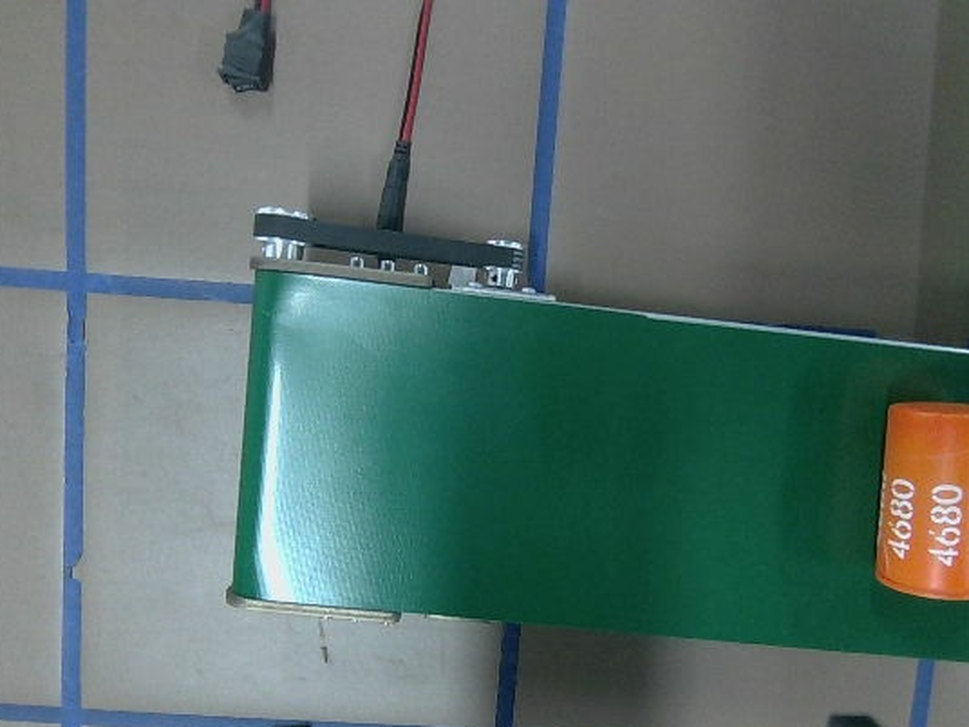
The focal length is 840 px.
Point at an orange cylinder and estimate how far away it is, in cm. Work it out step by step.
Position in the image: (946, 447)
Opposite edges: (930, 598), (947, 403)
Size in pixels = √((947 − 930)² + (598 − 403)²) = 196 px
Physical size ≈ 8.5 cm
Depth = focal length × physical size / size in pixels = 840 × 8.5 / 196 = 36.4 cm
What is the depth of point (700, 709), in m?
0.479
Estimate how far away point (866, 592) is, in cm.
39.6
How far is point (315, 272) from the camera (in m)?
0.367
